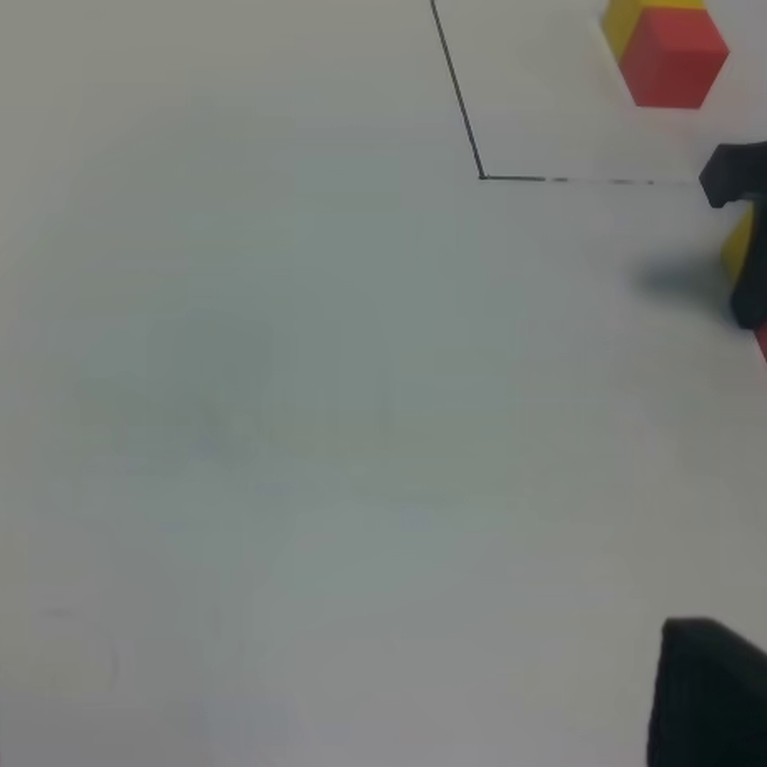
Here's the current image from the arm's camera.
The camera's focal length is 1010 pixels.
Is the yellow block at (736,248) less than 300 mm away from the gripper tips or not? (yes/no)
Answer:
no
